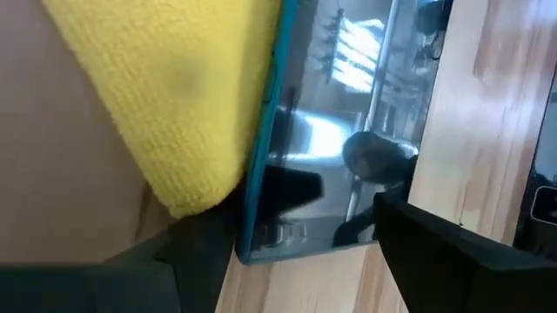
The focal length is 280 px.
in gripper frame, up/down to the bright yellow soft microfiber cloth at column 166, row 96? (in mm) 45 up
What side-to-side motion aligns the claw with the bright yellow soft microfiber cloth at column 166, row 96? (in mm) 42 to the left
